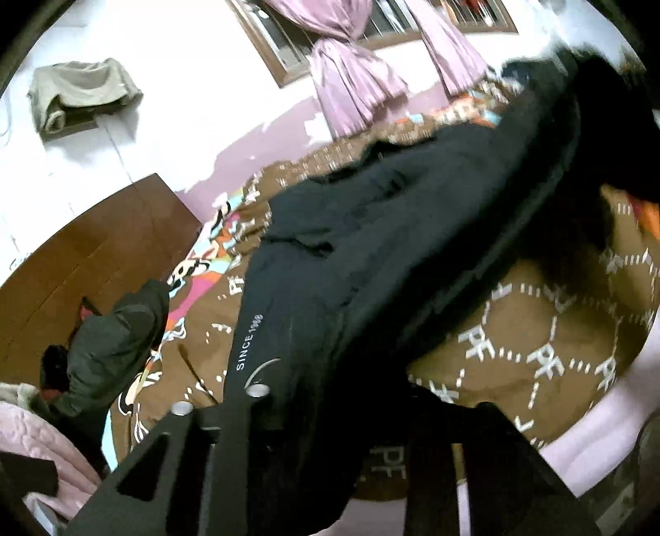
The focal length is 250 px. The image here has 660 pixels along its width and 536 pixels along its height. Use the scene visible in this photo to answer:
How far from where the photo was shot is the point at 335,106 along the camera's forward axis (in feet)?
3.627

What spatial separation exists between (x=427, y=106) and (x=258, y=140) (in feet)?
3.263

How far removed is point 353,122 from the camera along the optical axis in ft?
3.779

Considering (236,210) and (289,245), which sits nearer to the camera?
(289,245)

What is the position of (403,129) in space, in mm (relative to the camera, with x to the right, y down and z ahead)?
(239, -490, 700)

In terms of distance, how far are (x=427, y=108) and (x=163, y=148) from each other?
1587 mm

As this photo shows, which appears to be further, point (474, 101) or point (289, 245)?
point (474, 101)

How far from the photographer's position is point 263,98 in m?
1.089

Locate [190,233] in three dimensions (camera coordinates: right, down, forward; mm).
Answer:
(-796, -259, 1270)

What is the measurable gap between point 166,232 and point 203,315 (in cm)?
105.1

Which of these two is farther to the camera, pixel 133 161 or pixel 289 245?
pixel 133 161

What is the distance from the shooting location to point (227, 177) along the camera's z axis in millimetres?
1330

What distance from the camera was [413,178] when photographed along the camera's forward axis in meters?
0.295

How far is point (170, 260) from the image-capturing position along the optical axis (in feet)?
3.428

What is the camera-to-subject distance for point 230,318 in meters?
0.291

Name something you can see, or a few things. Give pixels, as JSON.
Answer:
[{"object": "black jacket", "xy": [371, 231]}]

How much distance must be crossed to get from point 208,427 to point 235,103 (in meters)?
1.519

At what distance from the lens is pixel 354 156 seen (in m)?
0.784
